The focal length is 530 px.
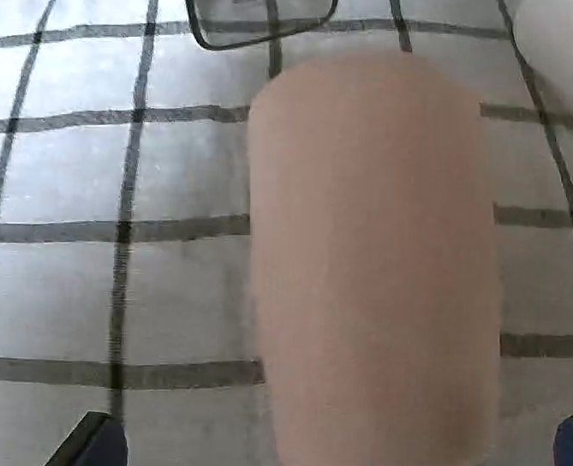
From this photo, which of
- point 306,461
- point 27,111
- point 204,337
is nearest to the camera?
point 306,461

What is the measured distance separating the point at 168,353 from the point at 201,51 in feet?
0.443

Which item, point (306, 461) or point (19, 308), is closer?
point (306, 461)

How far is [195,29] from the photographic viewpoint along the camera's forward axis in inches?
9.07

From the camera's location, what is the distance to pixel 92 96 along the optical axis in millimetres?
218

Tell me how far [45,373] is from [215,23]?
0.555 ft

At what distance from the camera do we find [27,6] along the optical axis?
0.810 ft

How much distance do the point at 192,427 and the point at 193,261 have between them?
0.058m

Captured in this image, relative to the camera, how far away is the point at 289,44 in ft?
0.756

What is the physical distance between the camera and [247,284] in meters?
0.181

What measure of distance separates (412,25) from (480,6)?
0.045 m

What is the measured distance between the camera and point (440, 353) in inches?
4.29

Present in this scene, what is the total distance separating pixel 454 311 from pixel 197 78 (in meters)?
0.158

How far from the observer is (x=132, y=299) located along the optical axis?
0.178 m

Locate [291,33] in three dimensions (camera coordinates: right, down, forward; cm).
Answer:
(0.1, -9.2, 23.3)

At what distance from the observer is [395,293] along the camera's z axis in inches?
4.44

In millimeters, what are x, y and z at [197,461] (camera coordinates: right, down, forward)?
(-30, 72, 155)

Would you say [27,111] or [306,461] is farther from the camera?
[27,111]

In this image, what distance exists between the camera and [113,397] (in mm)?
164

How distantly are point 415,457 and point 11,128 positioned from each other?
0.210m

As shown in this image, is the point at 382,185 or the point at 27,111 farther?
the point at 27,111

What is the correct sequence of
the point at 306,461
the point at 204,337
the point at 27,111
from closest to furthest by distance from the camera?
the point at 306,461
the point at 204,337
the point at 27,111

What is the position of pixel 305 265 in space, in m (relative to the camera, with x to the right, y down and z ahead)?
(0.004, 0.008, 0.123)
